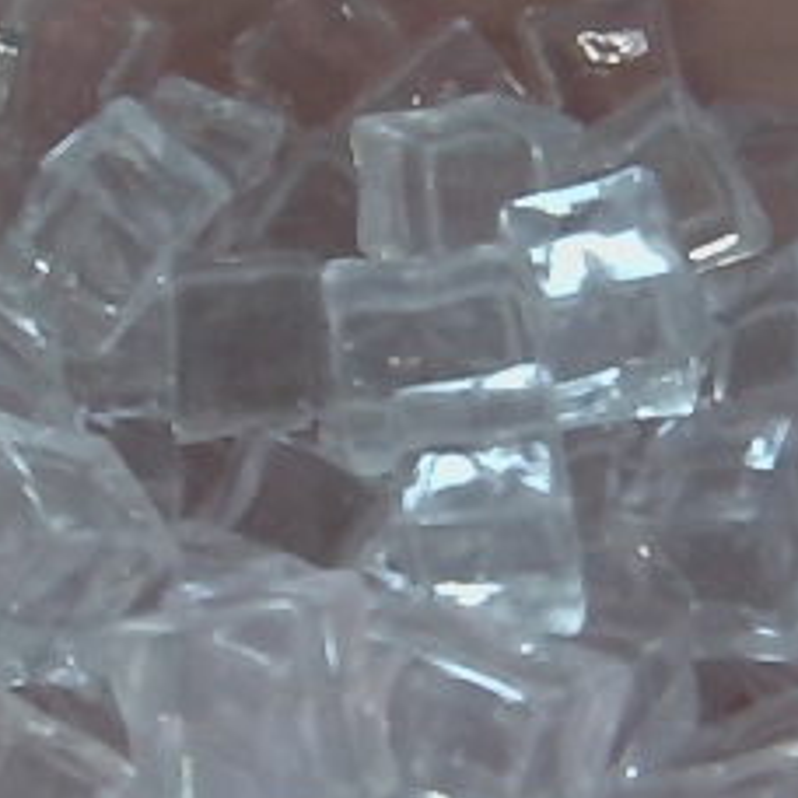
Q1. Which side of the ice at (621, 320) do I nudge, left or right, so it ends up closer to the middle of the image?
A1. Right.

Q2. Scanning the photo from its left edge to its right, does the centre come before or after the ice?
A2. Before.

